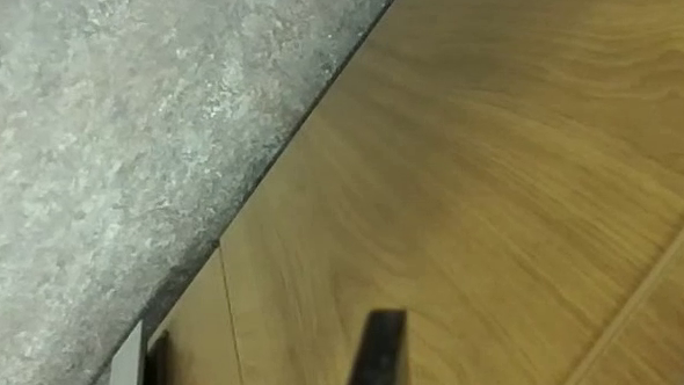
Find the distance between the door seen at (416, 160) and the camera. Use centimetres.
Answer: 51.1cm
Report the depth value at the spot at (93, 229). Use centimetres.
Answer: 91.0cm
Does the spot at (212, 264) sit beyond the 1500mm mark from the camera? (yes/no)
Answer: no
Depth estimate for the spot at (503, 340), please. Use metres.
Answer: 0.320m
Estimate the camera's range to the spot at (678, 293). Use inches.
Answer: 9.7in
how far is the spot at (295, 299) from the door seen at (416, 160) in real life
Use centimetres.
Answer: 12.2cm
